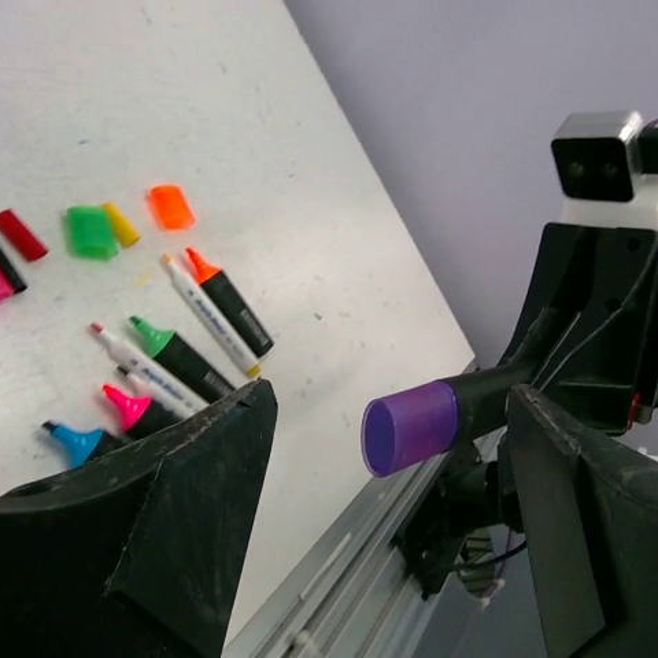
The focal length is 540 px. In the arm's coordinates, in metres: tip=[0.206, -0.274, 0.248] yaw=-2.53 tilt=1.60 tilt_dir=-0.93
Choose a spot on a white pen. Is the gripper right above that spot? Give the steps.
White pen: pixel (188, 288)
Where the gripper would land: (11, 564)
Error right in the picture ≈ 0.024 m
Error up in the picture ≈ 0.202 m
Picture right, in the arm's axes = (cos(yaw), sin(yaw)) = (cos(-2.53), sin(-2.53)) = (-0.819, -0.574)
Picture up, in the arm's axes = (-sin(yaw), cos(yaw)) = (0.574, -0.819)
Move = error right × picture right + error up × picture up = 0.024 × (-0.819, -0.574) + 0.202 × (0.574, -0.819) = (0.096, -0.179) m
New position = tip + move = (0.206, -0.274) + (0.096, -0.179) = (0.302, -0.453) m
Distance to move = √(0.096² + (-0.179)²) = 0.203 m
Lined up (within 0.02 m)? 0.203 ≥ 0.02, so no
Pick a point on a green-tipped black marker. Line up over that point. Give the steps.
Green-tipped black marker: pixel (166, 348)
Where the gripper would land: (11, 564)
Error right in the picture ≈ 0.024 m
Error up in the picture ≈ 0.140 m
Picture right, in the arm's axes = (cos(yaw), sin(yaw)) = (cos(-2.53), sin(-2.53)) = (-0.819, -0.574)
Picture up, in the arm's axes = (-sin(yaw), cos(yaw)) = (0.574, -0.819)
Move = error right × picture right + error up × picture up = 0.024 × (-0.819, -0.574) + 0.140 × (0.574, -0.819) = (0.061, -0.128) m
New position = tip + move = (0.206, -0.274) + (0.061, -0.128) = (0.267, -0.402) m
Distance to move = √(0.061² + (-0.128)²) = 0.142 m
Lined up to begin with (within 0.02 m)? 0.142 ≥ 0.02, so no
